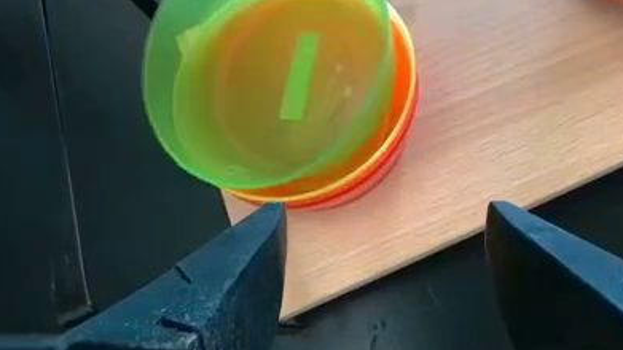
Which object has the greater depth, the orange bowl at <399, 101> or the point at <88, 306>? Use a full sentence.
Comparing the point at <88, 306> and the orange bowl at <399, 101>, the more distant object is the point at <88, 306>.
Find out if the shelf at <560, 66> is farther than 13cm from the camera
Answer yes or no.
yes
Which is further off, the point at <415, 8> or the point at <209, 134>? Use a full sentence.
Of the point at <415, 8> and the point at <209, 134>, the one sitting further away is the point at <415, 8>.
In this photo, does the point at <501, 59> lie less than 58cm from the point the shot was taken from? Answer yes or no.
yes
The point at <276, 314> vs the point at <540, 131>, which is nearer the lens? Use a full sentence.
When the point at <276, 314> and the point at <540, 131> are compared by distance to the camera, the closer is the point at <276, 314>.
